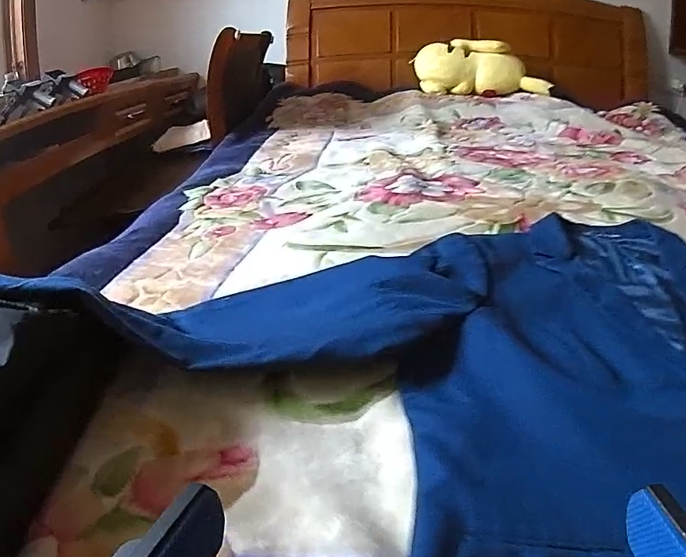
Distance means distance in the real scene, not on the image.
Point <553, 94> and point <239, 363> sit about 1504 millimetres from each other.
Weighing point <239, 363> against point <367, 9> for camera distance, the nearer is point <239, 363>.
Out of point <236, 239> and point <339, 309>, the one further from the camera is point <236, 239>.
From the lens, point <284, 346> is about 345 millimetres away.
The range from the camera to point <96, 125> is 1292 millimetres.
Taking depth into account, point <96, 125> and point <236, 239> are 999 millimetres apart.
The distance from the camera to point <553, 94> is 1439 millimetres.
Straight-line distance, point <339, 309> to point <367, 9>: 1647 millimetres.
